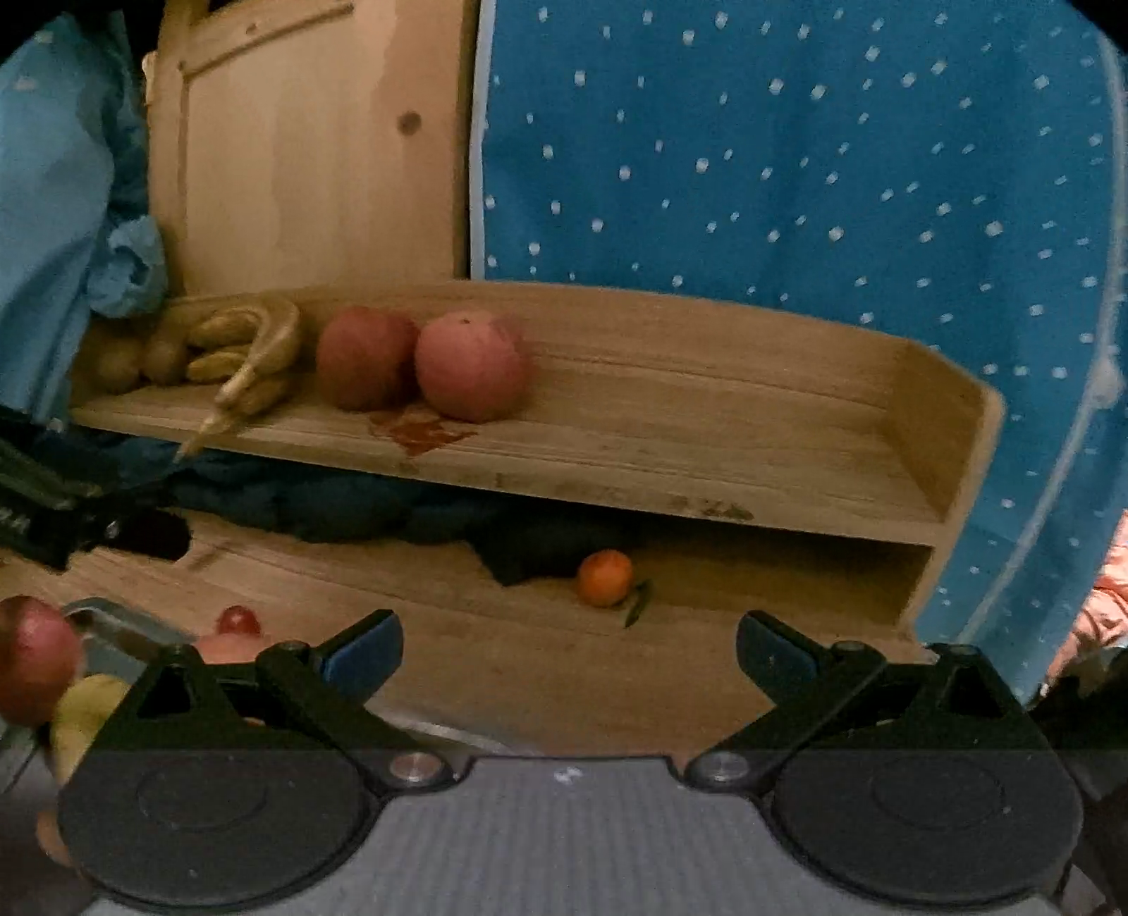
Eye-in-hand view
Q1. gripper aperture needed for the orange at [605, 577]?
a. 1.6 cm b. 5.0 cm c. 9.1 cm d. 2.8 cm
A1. d.

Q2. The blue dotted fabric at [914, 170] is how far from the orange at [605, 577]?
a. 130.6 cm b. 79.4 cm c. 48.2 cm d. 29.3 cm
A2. d.

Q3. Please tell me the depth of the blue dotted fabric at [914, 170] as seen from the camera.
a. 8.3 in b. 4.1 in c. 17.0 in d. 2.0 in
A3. a.

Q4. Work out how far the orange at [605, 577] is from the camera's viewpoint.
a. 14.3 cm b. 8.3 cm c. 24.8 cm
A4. c.

